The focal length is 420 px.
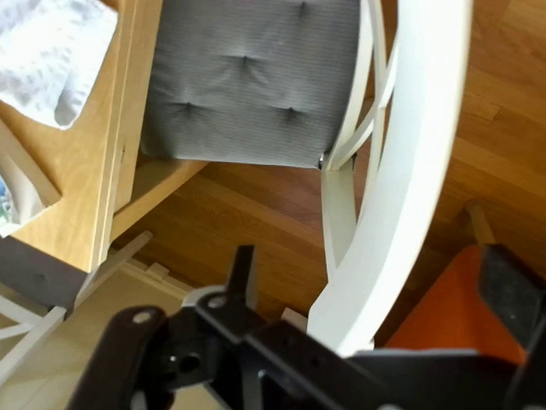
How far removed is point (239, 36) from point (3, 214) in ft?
1.490

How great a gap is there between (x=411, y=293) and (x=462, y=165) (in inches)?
19.12

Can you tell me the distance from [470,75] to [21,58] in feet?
3.275

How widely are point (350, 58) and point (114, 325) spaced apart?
66.1cm

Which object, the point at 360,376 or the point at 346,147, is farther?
the point at 346,147

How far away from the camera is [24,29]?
46.1 cm

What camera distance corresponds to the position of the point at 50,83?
47.6 cm

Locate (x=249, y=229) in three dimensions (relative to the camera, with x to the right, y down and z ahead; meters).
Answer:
(-0.081, 0.086, 1.487)

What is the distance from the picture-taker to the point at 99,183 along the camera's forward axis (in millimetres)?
568

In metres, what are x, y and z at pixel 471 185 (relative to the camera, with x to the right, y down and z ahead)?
(0.579, -0.056, 1.191)

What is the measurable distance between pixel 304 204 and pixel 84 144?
91.1 cm

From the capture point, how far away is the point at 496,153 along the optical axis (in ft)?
3.707

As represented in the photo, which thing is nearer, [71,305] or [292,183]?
[71,305]

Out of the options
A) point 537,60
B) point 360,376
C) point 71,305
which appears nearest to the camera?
point 360,376

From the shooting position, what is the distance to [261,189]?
1.402 meters

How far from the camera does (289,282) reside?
5.078 feet

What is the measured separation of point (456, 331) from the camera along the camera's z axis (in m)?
0.765

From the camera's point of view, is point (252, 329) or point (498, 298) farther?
point (498, 298)

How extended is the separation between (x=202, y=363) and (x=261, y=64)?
2.229 ft

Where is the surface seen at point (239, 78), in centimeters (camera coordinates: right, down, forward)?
(-6.0, -22.6, 75.1)

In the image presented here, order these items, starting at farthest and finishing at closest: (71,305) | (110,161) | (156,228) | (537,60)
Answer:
(156,228), (71,305), (537,60), (110,161)

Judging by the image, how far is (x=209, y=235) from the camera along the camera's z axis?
154.9cm

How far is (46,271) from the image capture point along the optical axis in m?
1.141
